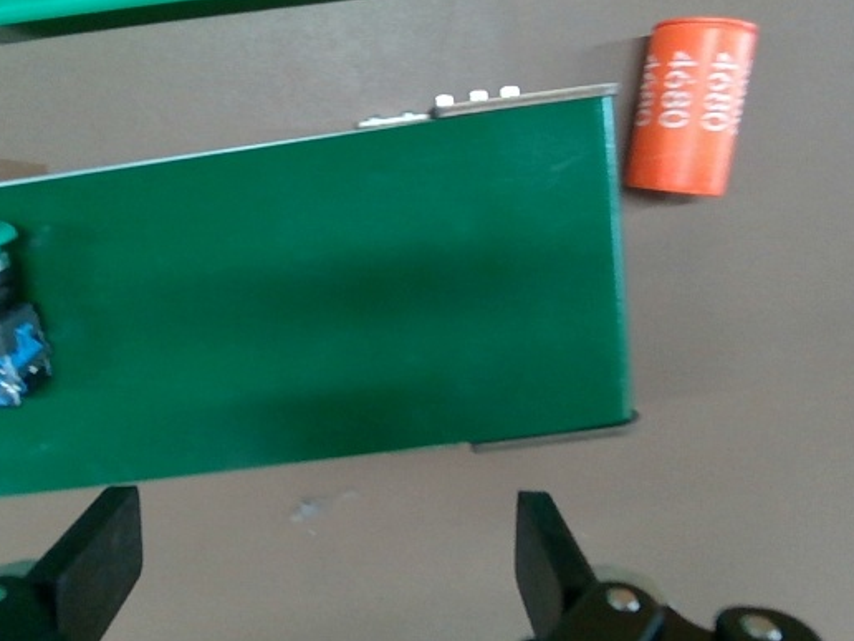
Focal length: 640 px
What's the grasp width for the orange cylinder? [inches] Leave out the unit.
1.8

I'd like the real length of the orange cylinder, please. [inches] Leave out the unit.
3.2

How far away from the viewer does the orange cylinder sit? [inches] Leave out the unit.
11.7

